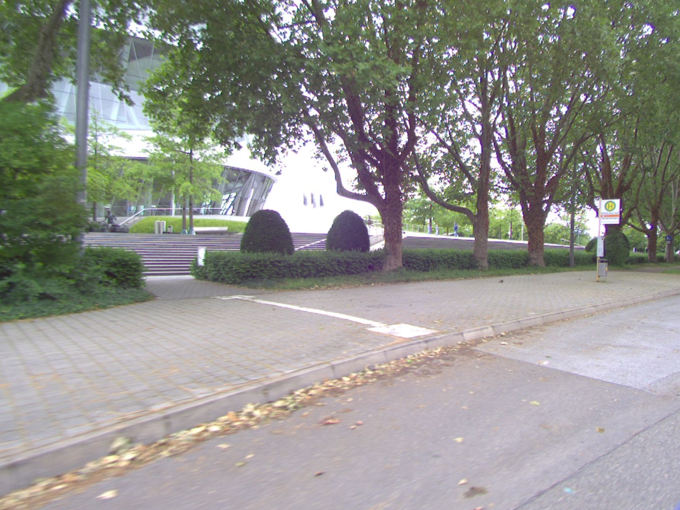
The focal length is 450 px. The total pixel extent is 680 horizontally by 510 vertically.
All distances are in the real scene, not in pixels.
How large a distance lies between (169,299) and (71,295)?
81.0 inches

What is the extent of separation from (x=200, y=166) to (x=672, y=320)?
3094 centimetres

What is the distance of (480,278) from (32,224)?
15839mm

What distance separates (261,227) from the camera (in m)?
16.5

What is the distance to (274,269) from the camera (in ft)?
50.4

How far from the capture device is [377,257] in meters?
19.0

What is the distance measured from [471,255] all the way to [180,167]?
2282 centimetres

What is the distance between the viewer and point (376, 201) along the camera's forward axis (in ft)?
60.5

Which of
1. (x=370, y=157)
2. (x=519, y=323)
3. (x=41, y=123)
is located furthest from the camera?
(x=370, y=157)

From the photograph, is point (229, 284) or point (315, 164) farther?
point (315, 164)

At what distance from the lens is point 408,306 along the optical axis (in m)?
9.72

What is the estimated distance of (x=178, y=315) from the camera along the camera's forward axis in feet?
26.6

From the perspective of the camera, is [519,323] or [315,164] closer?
[519,323]

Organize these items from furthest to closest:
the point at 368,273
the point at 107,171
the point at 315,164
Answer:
the point at 107,171
the point at 315,164
the point at 368,273

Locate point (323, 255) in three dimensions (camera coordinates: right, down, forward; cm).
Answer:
(-59, 2, 1691)

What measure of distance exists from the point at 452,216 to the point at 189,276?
56908mm

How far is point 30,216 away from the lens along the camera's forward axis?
8622mm

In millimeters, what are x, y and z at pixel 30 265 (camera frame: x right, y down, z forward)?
(-6095, 202, 9098)

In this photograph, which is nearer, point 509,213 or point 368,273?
point 368,273

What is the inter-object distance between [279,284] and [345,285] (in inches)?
89.7

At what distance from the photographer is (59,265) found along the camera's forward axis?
9228 millimetres

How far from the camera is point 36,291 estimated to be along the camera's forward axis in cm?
882

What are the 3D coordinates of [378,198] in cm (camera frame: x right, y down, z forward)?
(162, -223, 1846)
